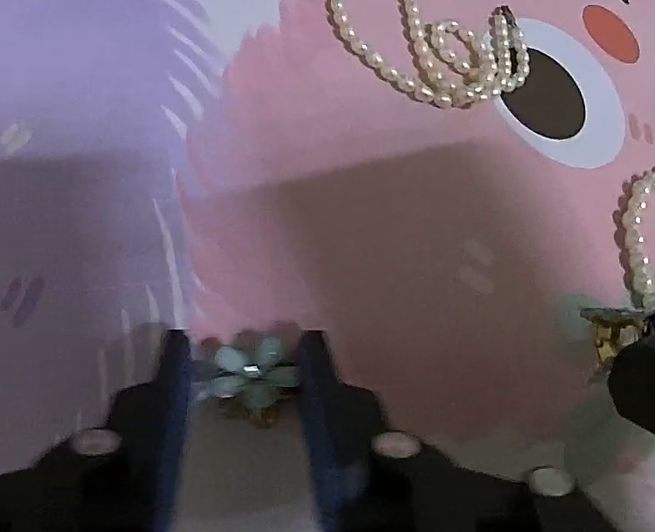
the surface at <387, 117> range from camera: 15.8 cm
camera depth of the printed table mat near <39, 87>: 14.1 cm
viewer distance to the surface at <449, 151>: 15.8 cm
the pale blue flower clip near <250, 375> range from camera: 12.5 cm
